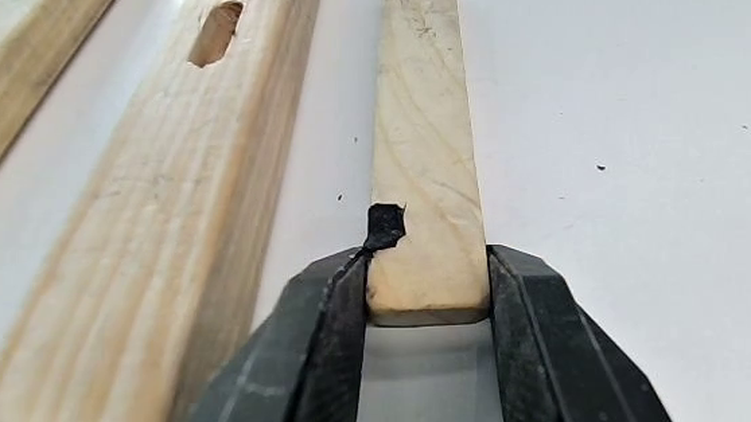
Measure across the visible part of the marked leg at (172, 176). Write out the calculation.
Physical size ≈ 4.8 cm
Endpoints: (109, 143), (270, 229)
Apparent size = sqrt((270 - 109)^2 + (229 - 143)^2) = 183 px
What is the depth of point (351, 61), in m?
0.151
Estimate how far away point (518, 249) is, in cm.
10.4
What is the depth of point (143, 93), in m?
0.120
